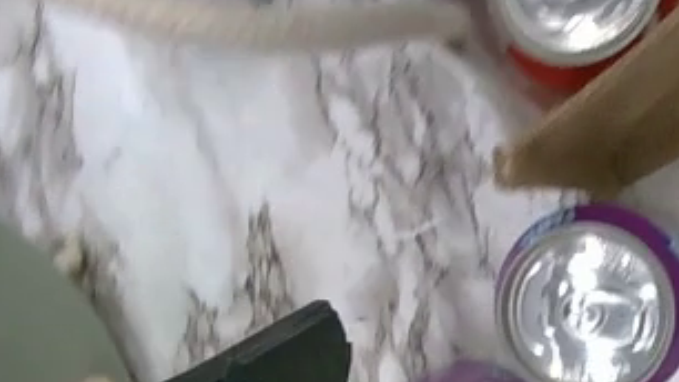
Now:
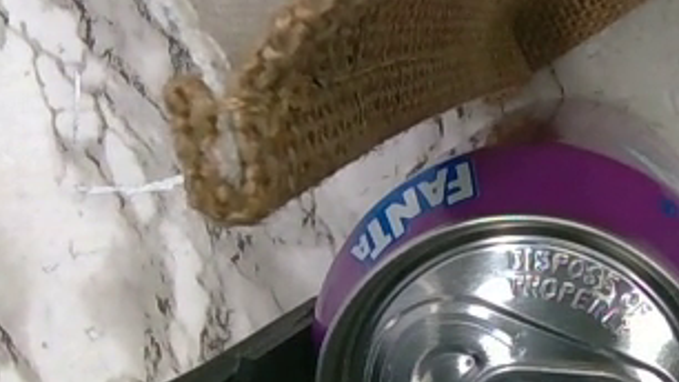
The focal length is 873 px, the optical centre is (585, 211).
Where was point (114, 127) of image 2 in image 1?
[382, 200]
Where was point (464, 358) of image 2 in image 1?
[563, 288]
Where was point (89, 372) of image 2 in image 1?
hidden
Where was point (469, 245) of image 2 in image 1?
[572, 235]
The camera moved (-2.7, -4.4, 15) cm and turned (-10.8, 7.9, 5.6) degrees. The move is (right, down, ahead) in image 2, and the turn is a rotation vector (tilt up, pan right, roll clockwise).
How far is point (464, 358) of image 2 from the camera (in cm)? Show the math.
Match in image 1: (563, 288)
Lens distortion: small
Corrected for the turn = (563, 288) rotated by (10.8, -7.9, -5.6) degrees = (441, 131)
Disparity in y = 131 - 358 = -227 px
Pixels from centre = 131 - 211 = -80 px
Depth = (focal length · move down - pixels from centre · move ahead) / disparity = (873 · (-4.4) - (-80) · 15) / (-227) = (-3841.2 - (-1200)) / (-227) = -2641.2 / (-227) = 11.6 cm
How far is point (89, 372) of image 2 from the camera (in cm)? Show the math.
Match in image 1: hidden, so can't triangulate
Depth ≈ 23.5 cm
